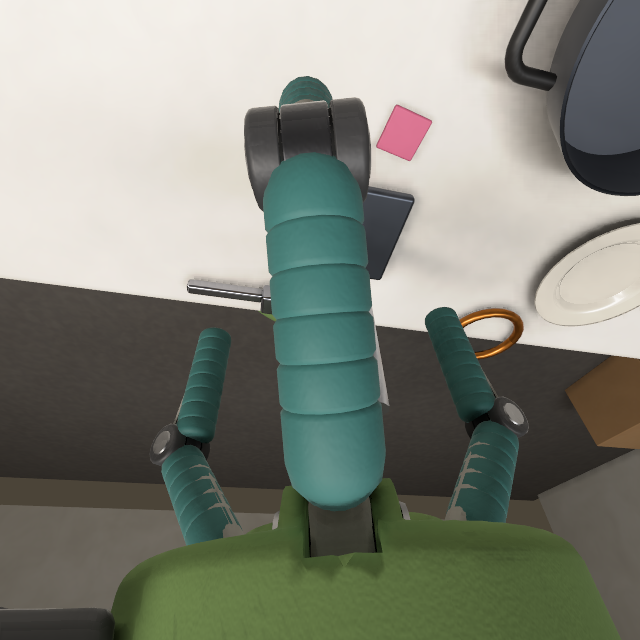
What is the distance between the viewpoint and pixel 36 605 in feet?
10.24

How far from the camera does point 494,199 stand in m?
0.32

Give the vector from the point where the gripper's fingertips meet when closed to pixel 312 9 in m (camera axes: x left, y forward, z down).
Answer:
(0.006, 0.092, -0.187)

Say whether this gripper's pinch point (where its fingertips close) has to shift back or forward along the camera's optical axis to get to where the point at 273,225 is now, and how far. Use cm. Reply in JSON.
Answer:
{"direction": "back", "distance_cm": 8.7}

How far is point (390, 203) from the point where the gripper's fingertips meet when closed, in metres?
0.21

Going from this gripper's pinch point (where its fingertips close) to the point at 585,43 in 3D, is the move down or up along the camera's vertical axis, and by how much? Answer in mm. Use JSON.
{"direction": "up", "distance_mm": 145}

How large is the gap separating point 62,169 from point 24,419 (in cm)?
269.4

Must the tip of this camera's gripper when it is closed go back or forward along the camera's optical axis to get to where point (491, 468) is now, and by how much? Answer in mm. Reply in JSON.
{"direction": "back", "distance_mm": 34}

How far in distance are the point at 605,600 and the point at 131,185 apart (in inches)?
172.77

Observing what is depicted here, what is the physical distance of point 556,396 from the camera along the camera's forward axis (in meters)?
2.14

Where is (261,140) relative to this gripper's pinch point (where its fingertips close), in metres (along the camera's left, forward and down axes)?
(0.008, -0.089, -0.005)

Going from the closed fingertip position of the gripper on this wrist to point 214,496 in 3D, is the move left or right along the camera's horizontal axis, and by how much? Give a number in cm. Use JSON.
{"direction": "left", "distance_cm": 3.1}

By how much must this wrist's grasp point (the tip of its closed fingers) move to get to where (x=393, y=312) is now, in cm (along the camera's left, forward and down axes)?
(-9.3, 30.3, 0.8)

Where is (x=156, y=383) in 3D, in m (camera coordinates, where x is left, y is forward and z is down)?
(0.934, 1.948, 0.363)

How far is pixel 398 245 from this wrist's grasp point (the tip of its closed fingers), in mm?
251

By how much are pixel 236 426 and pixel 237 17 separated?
2.39m

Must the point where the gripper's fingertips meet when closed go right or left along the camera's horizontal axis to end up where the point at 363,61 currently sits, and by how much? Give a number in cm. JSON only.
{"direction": "right", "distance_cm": 3.0}

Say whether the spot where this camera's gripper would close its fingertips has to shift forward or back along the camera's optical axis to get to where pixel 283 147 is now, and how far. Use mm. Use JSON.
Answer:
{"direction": "back", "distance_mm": 89}

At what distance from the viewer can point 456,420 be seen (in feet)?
7.72

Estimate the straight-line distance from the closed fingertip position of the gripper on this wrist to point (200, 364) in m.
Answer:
0.06
